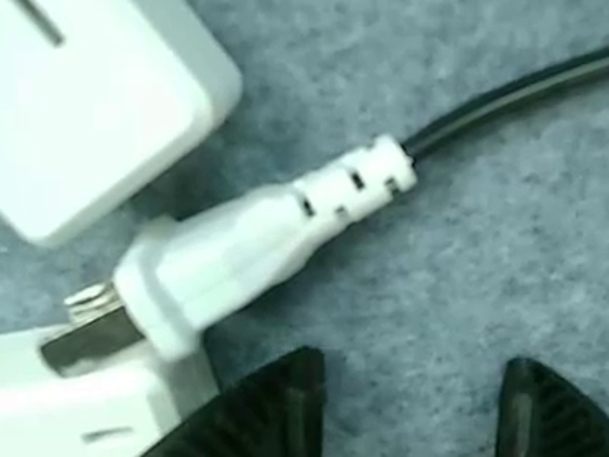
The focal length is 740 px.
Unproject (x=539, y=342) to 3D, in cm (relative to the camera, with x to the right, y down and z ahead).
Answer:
(3.7, 1.8, 11.3)

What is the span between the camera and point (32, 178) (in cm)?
8.7

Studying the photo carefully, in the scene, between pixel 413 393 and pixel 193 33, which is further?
pixel 413 393

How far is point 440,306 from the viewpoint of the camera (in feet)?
0.367

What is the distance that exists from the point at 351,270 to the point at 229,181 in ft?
0.073

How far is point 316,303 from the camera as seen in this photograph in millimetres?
113

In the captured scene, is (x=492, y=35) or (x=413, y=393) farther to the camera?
(x=413, y=393)

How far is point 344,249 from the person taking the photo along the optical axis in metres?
0.109

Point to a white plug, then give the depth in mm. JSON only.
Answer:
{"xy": [234, 253], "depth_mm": 92}

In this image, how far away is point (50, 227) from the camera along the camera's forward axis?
89mm

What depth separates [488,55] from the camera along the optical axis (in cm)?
9.6

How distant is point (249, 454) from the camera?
0.097 m

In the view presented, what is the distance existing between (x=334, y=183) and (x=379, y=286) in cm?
2.4

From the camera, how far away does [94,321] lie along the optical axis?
0.094 meters

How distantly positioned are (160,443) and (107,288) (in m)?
0.021

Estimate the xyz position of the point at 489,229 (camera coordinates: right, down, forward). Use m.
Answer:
(0.027, 0.000, 0.106)

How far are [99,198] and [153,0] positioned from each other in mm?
23
